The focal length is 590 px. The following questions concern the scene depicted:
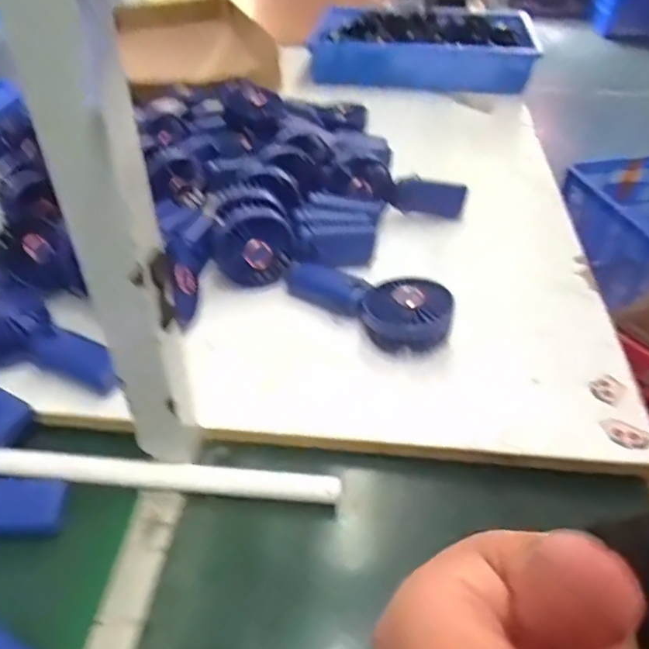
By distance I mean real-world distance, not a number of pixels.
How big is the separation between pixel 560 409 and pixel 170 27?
4.156ft

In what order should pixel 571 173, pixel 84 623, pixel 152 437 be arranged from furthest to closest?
pixel 571 173
pixel 152 437
pixel 84 623

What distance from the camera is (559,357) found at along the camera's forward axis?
56.6 centimetres

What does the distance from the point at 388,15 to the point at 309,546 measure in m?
1.152

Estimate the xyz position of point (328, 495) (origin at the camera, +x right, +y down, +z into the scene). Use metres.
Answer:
(0.003, 0.135, 0.461)

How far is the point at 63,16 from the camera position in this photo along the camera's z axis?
256 millimetres

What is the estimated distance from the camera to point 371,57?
111.8 cm

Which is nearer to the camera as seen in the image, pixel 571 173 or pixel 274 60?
pixel 274 60

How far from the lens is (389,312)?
1.826ft

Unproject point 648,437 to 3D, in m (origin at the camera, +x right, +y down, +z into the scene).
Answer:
(0.274, 0.096, 0.502)

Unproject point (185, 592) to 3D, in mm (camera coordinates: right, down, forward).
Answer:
(-99, 192, 411)

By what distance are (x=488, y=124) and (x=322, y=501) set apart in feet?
2.484

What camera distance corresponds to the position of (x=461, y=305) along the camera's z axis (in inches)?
22.88

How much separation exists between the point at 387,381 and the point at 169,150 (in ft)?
1.418

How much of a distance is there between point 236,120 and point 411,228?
0.993 ft

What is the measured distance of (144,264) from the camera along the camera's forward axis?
35.1 cm

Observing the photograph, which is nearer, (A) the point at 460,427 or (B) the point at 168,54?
(A) the point at 460,427

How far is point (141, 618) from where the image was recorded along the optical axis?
402mm

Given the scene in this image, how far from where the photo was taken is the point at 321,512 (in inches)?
18.28

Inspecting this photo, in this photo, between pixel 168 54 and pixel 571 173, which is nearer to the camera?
pixel 168 54

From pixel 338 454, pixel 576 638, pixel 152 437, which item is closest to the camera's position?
pixel 576 638

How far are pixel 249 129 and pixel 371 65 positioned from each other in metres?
0.418

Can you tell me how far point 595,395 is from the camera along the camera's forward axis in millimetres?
537
